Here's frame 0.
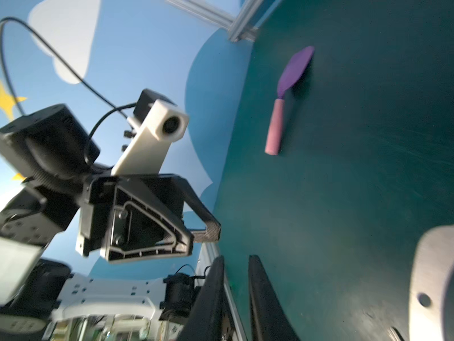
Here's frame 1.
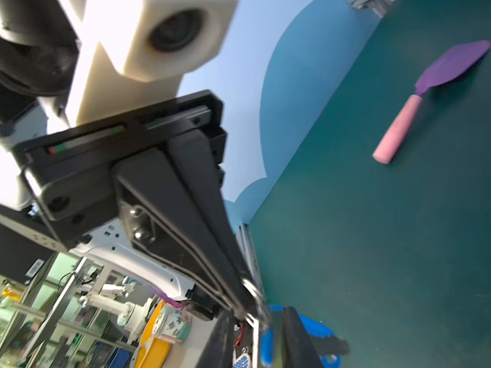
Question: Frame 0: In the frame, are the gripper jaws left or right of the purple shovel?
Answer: left

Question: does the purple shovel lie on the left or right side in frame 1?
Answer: right

